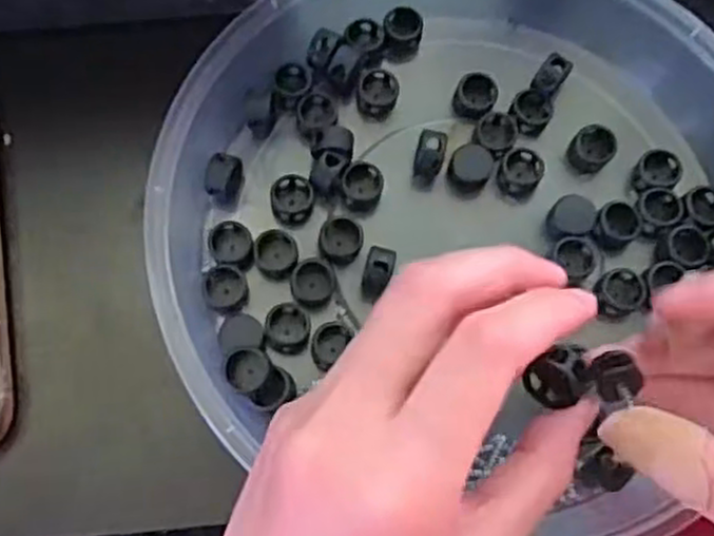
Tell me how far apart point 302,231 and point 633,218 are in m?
0.133

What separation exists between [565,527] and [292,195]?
16.0 centimetres

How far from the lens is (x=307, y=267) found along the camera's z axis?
0.981 feet

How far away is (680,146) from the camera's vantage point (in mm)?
325

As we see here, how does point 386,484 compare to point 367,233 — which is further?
point 367,233

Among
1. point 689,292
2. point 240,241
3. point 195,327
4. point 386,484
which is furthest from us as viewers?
point 240,241

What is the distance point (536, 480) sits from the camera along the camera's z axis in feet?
0.712

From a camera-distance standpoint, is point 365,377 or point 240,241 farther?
point 240,241

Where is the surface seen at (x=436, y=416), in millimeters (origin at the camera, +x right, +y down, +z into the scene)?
(18, 33, 177)

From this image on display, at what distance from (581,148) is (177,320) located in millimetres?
178

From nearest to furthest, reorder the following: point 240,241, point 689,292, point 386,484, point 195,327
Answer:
point 386,484, point 689,292, point 195,327, point 240,241

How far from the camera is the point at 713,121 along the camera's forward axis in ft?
1.110

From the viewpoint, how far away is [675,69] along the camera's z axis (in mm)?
341

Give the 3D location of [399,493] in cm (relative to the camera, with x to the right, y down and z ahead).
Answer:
(0.9, 4.9, 17.2)

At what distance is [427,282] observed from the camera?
0.190 m

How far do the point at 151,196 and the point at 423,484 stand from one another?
0.153 metres

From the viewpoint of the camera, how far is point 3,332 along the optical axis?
0.949 ft

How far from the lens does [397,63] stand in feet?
1.114

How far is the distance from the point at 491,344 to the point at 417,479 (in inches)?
1.38

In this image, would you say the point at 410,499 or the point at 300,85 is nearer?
the point at 410,499

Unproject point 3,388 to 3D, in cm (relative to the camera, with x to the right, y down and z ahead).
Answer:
(-12.9, 4.4, 28.2)

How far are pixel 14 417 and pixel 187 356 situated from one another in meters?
0.079

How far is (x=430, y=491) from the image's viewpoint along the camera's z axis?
6.93 inches
